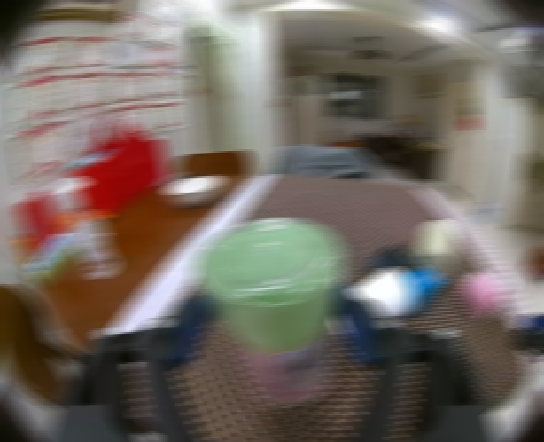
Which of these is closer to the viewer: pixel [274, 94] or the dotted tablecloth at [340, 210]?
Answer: The dotted tablecloth at [340, 210].
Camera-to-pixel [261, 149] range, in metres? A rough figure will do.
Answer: About 2.3m.
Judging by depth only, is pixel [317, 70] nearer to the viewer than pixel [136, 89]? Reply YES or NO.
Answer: NO.
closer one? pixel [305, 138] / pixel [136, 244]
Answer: Pixel [136, 244].
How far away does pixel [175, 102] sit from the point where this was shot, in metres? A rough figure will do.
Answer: About 1.1m.
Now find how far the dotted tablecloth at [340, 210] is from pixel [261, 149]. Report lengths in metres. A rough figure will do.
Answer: About 2.0m.
